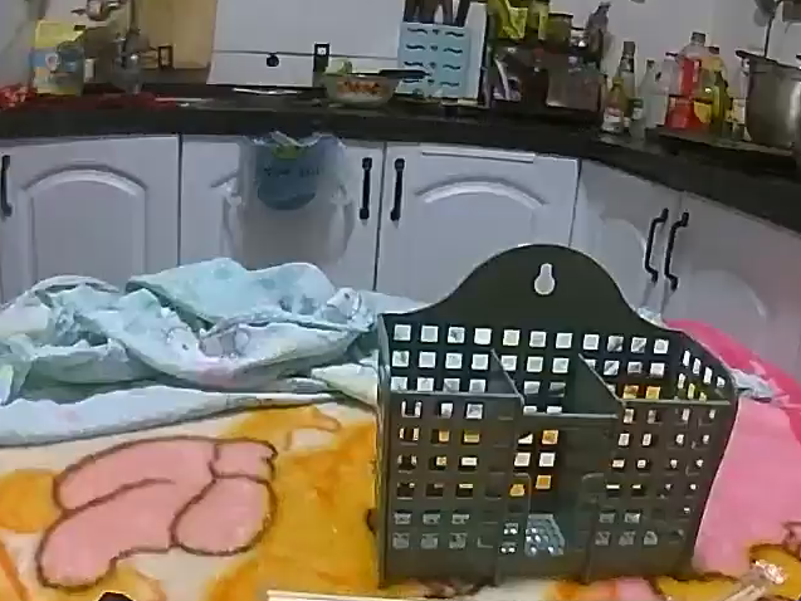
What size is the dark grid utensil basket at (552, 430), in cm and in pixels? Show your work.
Physical span: about 17.6 cm
Opposite edges: (556, 245), (556, 577)
Span in pixels = 577 - 245 = 332 px
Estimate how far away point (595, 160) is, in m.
1.518
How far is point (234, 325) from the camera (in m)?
0.593
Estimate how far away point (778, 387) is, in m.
0.719
